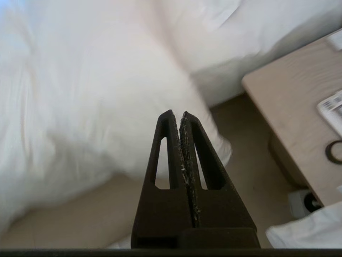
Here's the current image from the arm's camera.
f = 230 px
Q: Out of pixel (264, 135) and the light wooden bedside table seen at (303, 107), which is closer in?
A: the light wooden bedside table seen at (303, 107)
Q: Which is closer to the camera if you compare pixel (171, 74) and pixel (107, 228)?
A: pixel (171, 74)
Q: how far away is pixel (31, 194) from the camera in this shot
Answer in meters.
A: roughly 0.725 m
Q: Please verify whether the lens is less than 0.43 m from pixel (33, 87). (yes/no)
A: no
Q: What is the depth value of pixel (278, 87) (meters)?
A: roughly 0.641 m
Q: What's the z-distance of pixel (57, 100) from the camera (meters)?
A: roughly 0.622 m
